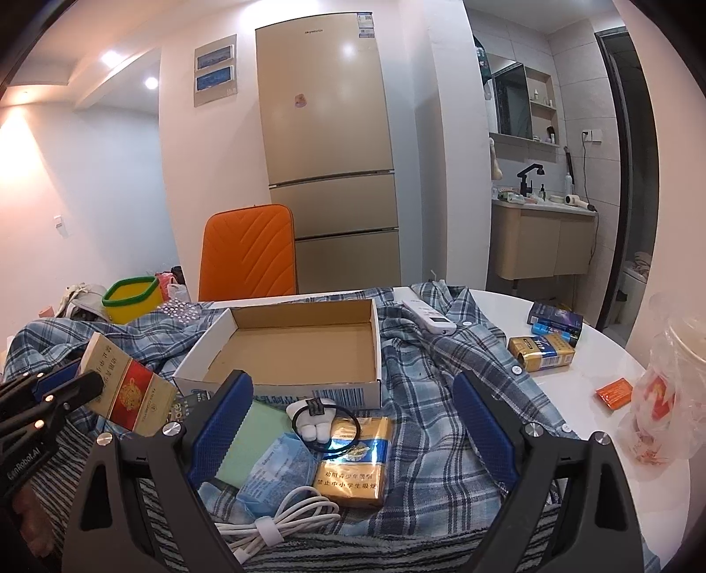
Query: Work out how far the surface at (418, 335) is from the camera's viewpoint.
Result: 0.34 metres
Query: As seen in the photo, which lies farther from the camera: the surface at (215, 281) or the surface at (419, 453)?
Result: the surface at (215, 281)
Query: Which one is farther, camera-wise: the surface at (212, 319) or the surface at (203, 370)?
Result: the surface at (212, 319)
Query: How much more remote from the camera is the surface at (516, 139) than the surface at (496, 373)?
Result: 1.09 metres
